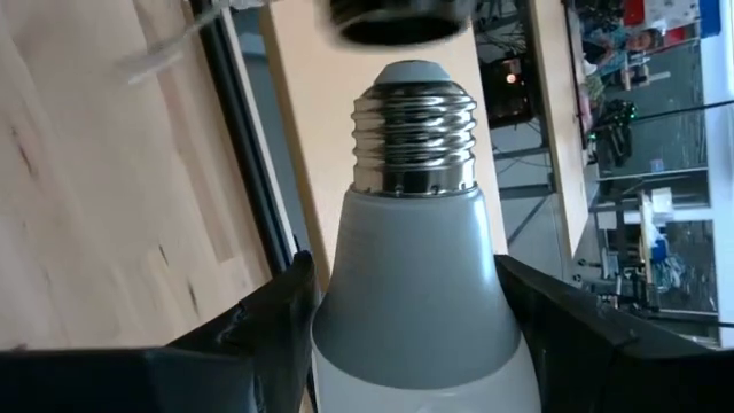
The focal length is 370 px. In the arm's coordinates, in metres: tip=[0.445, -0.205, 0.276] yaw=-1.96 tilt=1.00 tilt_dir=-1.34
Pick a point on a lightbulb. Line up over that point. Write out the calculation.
Lightbulb: at (415, 286)
Spot straight below the gripper: (96, 267)
Offset right in the picture ≈ -0.023 m (measured in the arm's xy plane; from this camera angle, the point appears right of the landing spot)
Offset up in the picture ≈ -0.002 m
Picture right, in the arm's axes = (cos(yaw), sin(yaw)) = (cos(-1.96), sin(-1.96)) = (-0.379, -0.925)
Picture up, in the arm's axes = (-sin(yaw), cos(yaw)) = (0.925, -0.379)
Move = offset right * picture right + offset up * picture up = -0.023 * (-0.379, -0.925) + (-0.002) * (0.925, -0.379) = (0.007, 0.022) m
New position = tip + move = (0.445, -0.205) + (0.007, 0.022) = (0.452, -0.183) m
Length of the move = sqrt(0.007^2 + 0.022^2) = 0.023 m
Lined up before the move (within 0.02 m)? 0.023 >= 0.02, so no
